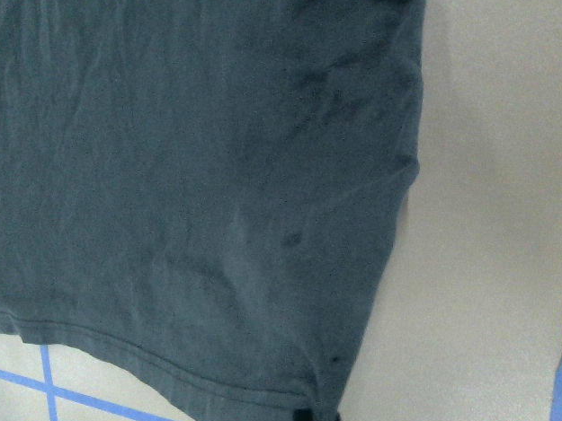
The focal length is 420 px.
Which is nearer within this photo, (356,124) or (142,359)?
(356,124)

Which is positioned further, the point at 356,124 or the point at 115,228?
the point at 115,228

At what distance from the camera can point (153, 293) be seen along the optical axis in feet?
0.987

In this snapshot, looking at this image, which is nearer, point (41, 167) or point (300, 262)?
point (300, 262)

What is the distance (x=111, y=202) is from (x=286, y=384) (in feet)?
0.582

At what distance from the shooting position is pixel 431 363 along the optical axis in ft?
0.787

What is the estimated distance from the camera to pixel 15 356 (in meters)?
0.386

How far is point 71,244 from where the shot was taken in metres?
0.326

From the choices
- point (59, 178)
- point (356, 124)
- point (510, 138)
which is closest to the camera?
point (510, 138)

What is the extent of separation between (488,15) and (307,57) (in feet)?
0.305

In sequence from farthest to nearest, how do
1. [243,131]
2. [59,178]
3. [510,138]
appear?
1. [59,178]
2. [243,131]
3. [510,138]

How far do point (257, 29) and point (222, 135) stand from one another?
67mm

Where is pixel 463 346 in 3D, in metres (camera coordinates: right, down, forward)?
(0.102, 0.076, 0.231)

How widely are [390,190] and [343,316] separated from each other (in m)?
0.079

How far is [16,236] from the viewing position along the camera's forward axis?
35.1 centimetres

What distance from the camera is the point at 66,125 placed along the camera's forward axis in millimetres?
308

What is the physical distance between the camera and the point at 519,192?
0.208m

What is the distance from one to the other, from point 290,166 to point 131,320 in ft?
0.574

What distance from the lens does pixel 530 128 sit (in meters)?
0.202

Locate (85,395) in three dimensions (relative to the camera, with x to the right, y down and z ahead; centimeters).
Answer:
(-16.8, 16.0, 35.8)

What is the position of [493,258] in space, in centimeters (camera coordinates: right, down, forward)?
(11.1, 2.5, 21.8)

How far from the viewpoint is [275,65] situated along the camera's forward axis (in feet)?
0.800

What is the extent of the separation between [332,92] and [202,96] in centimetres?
8.4
